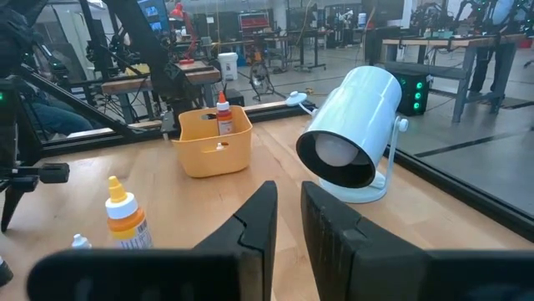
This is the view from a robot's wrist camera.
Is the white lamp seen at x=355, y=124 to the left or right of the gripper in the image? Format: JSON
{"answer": "right"}
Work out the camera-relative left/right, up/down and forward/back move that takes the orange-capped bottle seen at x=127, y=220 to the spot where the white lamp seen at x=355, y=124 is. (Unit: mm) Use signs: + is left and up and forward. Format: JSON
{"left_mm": -240, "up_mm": 97, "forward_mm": 68}
